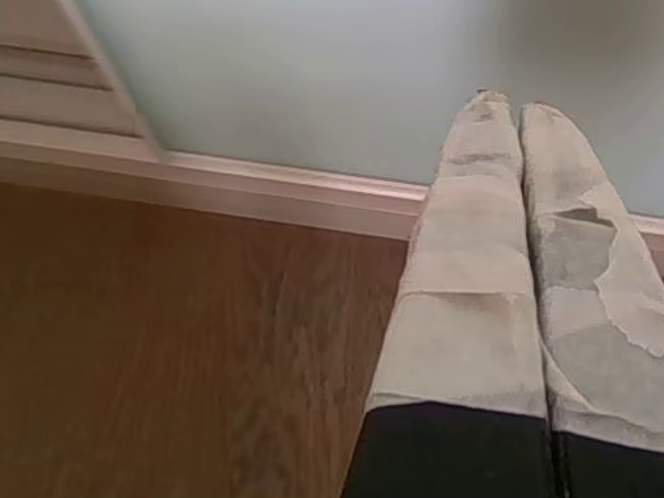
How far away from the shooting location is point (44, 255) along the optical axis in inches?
31.84

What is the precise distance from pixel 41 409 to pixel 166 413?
4.12 inches

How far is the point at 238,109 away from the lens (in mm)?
638

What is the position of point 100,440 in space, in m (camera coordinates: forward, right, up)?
(0.748, -0.188, -0.156)

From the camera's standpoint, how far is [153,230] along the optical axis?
0.808m

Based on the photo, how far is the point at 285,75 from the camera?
22.60 inches

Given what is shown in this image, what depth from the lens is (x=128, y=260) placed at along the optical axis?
0.800 metres

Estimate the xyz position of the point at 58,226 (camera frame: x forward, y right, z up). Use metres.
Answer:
(0.817, -0.249, 0.024)

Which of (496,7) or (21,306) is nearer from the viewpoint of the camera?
(496,7)

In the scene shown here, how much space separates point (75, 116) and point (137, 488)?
32.0cm

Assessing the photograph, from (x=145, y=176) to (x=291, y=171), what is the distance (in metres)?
0.137

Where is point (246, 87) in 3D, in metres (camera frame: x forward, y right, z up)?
(0.603, -0.059, 0.116)

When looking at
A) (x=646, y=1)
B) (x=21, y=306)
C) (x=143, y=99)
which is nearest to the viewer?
(x=646, y=1)

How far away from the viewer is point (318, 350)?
75.7 centimetres

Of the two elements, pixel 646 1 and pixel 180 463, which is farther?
pixel 180 463

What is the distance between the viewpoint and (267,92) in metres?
0.604

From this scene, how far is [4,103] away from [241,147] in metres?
0.234

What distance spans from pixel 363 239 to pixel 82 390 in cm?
27.2

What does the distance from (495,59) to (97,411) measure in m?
0.462

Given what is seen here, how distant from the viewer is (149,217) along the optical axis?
81.3cm

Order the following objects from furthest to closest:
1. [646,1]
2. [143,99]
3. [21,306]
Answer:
[21,306], [143,99], [646,1]

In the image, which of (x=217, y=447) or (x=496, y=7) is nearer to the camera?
(x=496, y=7)

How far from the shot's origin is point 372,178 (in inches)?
27.73
